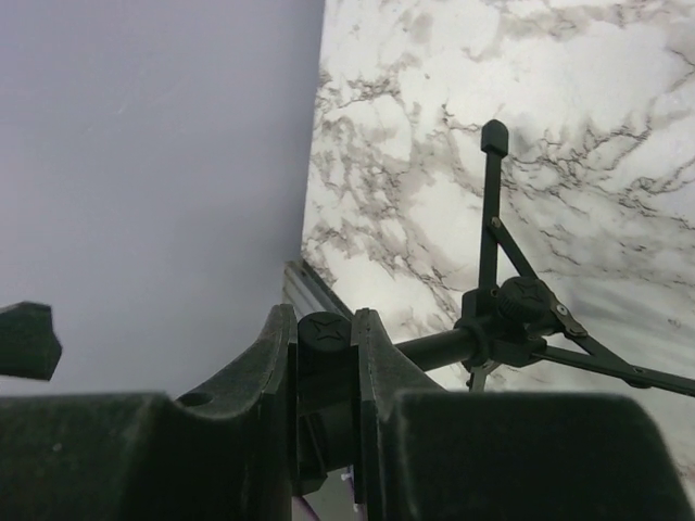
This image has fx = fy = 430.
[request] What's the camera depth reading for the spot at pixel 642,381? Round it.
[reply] That's 16 cm.
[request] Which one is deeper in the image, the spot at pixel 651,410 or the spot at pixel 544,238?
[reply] Probably the spot at pixel 544,238.
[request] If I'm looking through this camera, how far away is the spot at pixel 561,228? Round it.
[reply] Roughly 23 cm from the viewpoint.
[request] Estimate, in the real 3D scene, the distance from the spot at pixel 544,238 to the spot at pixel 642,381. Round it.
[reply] 10 cm
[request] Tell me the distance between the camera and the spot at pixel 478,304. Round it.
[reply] Maybe 19 cm.
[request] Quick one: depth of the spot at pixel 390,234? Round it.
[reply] Depth: 38 cm.
